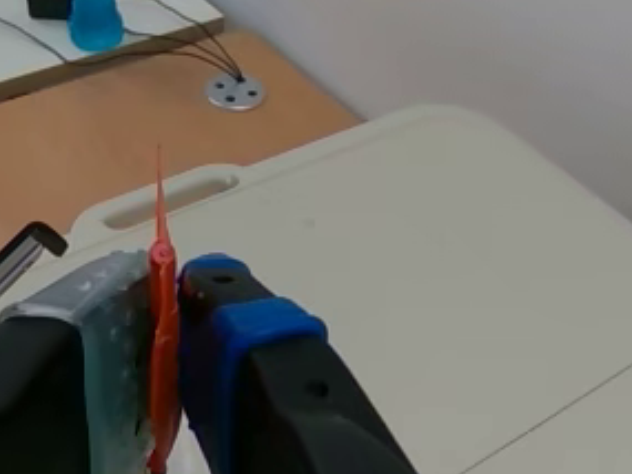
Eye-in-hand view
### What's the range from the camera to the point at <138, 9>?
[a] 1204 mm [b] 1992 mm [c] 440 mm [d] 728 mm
a

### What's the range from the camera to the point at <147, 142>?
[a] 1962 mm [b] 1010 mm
b

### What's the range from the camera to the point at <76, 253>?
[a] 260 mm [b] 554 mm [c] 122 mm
b

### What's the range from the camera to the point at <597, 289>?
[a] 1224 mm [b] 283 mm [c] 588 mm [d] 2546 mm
c

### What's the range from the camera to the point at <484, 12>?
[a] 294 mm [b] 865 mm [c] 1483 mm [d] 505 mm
b

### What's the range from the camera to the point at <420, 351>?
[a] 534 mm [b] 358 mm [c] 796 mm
a

